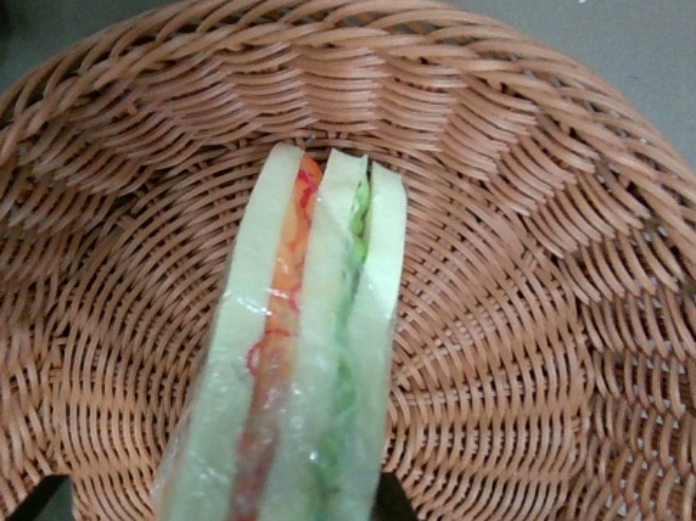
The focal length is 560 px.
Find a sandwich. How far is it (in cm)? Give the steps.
Position in the image: (309, 386)
Opposite edges: (203, 368), (387, 399)
Apparent span = √((387 - 203)² + (399 - 368)²) = 187 px
Actual span ≈ 5.0 cm
Depth = focal length × actual span / apparent span = 560 × 5.0 / 187 = 15.0 cm
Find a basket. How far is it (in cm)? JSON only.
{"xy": [553, 271], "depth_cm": 20.1}
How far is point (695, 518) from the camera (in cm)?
18.2
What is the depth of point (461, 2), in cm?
19.7
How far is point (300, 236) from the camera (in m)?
0.167
